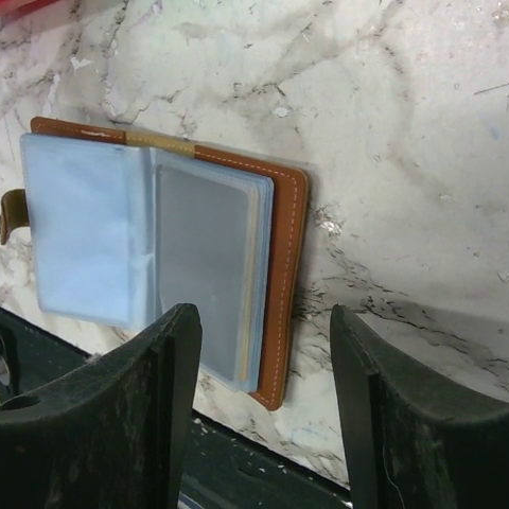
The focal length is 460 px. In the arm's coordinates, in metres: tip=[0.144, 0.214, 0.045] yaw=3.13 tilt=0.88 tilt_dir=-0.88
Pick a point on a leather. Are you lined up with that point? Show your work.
Leather: pixel (291, 179)
Going straight down, the gripper lands at: (320, 290)
Offset right in the image ≈ -0.006 m
Offset up in the image ≈ 0.042 m
Image right, in the arm's axes = (cos(yaw), sin(yaw)) = (cos(3.13), sin(3.13)) = (-1.000, 0.012)
Image up, in the arm's axes = (-sin(yaw), cos(yaw)) = (-0.012, -1.000)
Move = offset right · image right + offset up · image up = -0.006 · (-1.000, 0.012) + 0.042 · (-0.012, -1.000) = (0.005, -0.042) m
Goal = tip + move = (0.144, 0.214) + (0.005, -0.042) = (0.149, 0.172) m
Distance to move = √(0.005² + (-0.042)²) = 0.042 m
Lined up (within 0.02 m)? 0.042 ≥ 0.02, so no
